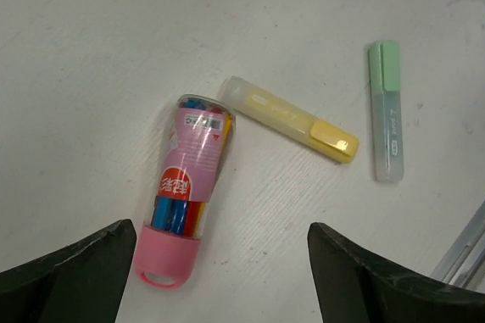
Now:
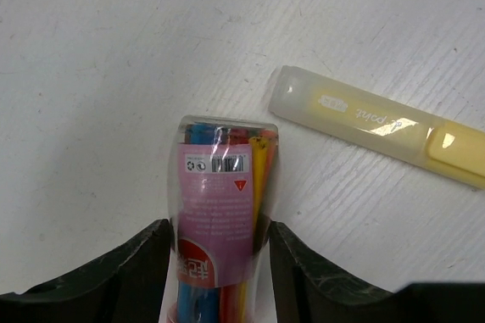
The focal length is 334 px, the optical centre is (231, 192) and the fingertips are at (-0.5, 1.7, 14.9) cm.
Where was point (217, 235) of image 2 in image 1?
[197, 165]
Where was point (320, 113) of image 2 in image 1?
[252, 105]
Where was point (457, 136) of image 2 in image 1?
[327, 127]
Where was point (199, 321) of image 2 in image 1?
[173, 222]
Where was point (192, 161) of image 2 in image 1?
[190, 118]
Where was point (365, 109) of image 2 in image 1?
[277, 105]
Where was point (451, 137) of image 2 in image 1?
[323, 127]
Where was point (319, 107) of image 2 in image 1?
[251, 101]
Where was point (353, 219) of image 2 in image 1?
[268, 177]
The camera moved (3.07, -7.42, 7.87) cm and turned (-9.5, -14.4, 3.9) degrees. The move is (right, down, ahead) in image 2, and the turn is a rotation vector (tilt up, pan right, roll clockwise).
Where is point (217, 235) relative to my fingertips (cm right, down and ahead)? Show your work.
Same point in image 1: (197, 165)
Lens distortion: small
With the camera's turn undone = (197, 165) rotated by (9.5, 14.4, -3.9) degrees = (278, 107)
Shift in y = 107 - 235 = -128 px
Pixels from centre = 107 - 192 = -85 px
Depth = (focal length * move down - pixels from centre * move ahead) / shift = (334 * (-7.42) - (-85) * 7.87) / (-128) = (-2478.28 - (-668.95)) / (-128) = -1809.33 / (-128) = 14.1 cm
Right of the camera = (x - centre x) * depth / focal length = (217 - 231) * 14.1 / 334 = -0.6 cm
Down from the camera = (y - centre y) * depth / focal length = (235 - 192) * 14.1 / 334 = 1.8 cm
From the fingertips = (right, down, depth) - fingertips = (-0.6, 1.8, 14.1) - (-0.5, 1.7, 14.9) = (-0.1, 0.1, -0.8) cm
Would closing now pinch that exact spot? yes
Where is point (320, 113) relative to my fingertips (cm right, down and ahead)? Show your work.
Same point in image 1: (252, 105)
Lens distortion: small
With the camera's turn undone = (252, 105) rotated by (9.5, 14.4, -3.9) degrees = (335, 32)
Shift in y = 32 - 113 = -81 px
Pixels from centre = 32 - 192 = -160 px
Depth = (focal length * move down - pixels from centre * move ahead) / shift = (334 * (-7.42) - (-160) * 7.87) / (-81) = (-2478.28 - (-1259.2)) / (-81) = -1219.08 / (-81) = 15.1 cm
Right of the camera = (x - centre x) * depth / focal length = (320 - 231) * 15.1 / 334 = 4.0 cm
Down from the camera = (y - centre y) * depth / focal length = (113 - 192) * 15.1 / 334 = -3.6 cm
From the fingertips = (right, down, depth) - fingertips = (4.0, -3.6, 15.1) - (-0.5, 1.7, 14.9) = (4.5, -5.3, 0.2) cm
Would closing now pinch that exact spot? no
